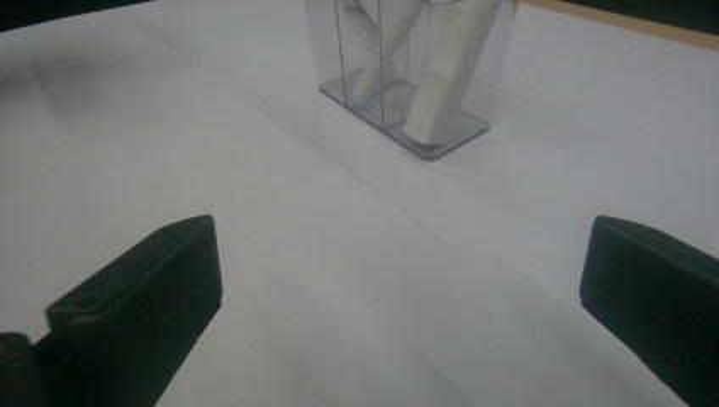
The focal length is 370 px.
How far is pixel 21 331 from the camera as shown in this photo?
0.489 ft

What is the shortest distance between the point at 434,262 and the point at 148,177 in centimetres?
17.5

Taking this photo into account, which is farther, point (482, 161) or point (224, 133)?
point (224, 133)

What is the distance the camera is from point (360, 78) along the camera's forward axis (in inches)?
9.16

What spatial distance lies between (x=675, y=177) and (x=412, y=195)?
14.3 cm

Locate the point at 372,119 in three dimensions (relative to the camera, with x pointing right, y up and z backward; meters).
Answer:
(0.009, 0.055, -0.243)

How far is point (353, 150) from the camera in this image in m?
0.231

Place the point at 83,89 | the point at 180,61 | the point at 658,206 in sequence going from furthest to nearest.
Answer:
the point at 180,61 → the point at 83,89 → the point at 658,206

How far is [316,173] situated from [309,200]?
0.023 metres

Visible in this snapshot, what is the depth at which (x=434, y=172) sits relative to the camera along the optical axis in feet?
0.694

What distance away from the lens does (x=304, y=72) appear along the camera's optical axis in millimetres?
313

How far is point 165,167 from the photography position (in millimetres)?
227

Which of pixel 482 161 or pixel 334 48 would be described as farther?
pixel 334 48

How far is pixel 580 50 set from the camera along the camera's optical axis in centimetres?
31.7

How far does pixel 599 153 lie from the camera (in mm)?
216

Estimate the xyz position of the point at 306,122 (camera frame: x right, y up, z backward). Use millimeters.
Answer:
(-37, 56, -256)

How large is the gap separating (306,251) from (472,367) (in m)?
0.086
